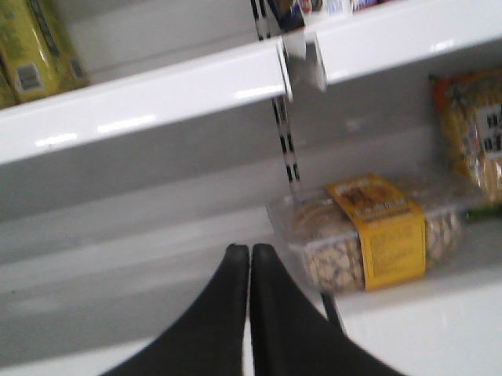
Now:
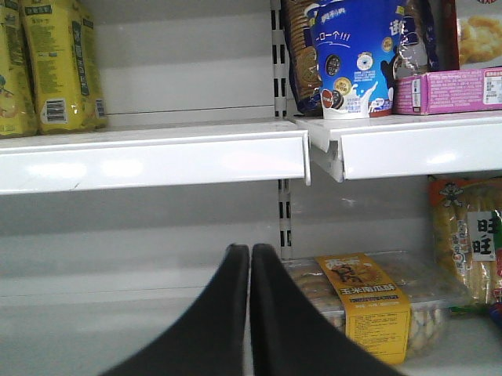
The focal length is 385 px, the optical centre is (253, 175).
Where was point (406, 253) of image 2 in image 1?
[417, 165]
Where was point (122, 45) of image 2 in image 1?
out of view
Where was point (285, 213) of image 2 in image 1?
[288, 147]
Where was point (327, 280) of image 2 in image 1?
[337, 207]
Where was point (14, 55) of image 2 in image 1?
out of view
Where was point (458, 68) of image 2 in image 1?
out of view
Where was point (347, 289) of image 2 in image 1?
[359, 211]
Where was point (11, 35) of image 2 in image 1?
out of view
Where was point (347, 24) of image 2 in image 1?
out of view
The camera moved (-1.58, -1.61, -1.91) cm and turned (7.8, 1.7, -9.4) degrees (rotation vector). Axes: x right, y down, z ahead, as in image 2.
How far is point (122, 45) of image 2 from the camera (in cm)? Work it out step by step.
In image 1: out of view, so can't triangulate
Depth by eye ≈ 58.3 cm
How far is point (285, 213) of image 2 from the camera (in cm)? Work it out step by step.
In image 1: (288, 147)
Lens distortion: small
Corrected for the turn = (288, 147) rotated by (-7.8, -1.7, 9.4) degrees = (276, 204)
Disparity in x = 276 − 285 = -9 px, too small to triangulate
Depth by eye ≈ 63.2 cm
